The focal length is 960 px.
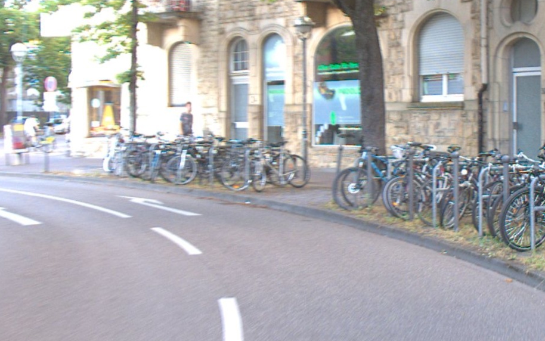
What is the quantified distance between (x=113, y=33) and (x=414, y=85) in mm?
10451

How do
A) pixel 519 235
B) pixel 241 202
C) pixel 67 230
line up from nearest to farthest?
pixel 519 235 → pixel 67 230 → pixel 241 202

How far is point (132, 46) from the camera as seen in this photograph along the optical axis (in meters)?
27.4

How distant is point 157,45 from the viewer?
103 ft

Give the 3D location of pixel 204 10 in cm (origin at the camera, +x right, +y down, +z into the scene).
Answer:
(-215, -479, 3025)

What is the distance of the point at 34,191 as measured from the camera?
73.3 ft

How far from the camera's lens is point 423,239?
12.6 m

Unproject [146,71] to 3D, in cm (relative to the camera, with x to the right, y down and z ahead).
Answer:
(-416, -313, 3222)

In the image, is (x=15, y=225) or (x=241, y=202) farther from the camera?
(x=241, y=202)

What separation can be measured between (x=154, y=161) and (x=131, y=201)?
4300mm

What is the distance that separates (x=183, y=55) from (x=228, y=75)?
233 centimetres

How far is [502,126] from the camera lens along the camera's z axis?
20.5m

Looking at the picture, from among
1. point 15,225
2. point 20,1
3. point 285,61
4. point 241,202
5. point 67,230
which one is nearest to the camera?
point 67,230

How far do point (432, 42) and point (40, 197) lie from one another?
9.56m

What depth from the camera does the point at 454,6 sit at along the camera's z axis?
2166 centimetres

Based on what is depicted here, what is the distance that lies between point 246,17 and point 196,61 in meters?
2.69

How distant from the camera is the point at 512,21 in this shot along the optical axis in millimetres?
20285

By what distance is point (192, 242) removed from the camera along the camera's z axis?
41.4 feet

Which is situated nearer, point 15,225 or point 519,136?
point 15,225

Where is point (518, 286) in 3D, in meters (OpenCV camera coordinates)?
(2.39, 1.08, 9.29)

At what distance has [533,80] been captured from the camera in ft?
65.1

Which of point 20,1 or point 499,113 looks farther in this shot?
point 20,1

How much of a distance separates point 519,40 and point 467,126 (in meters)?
2.27
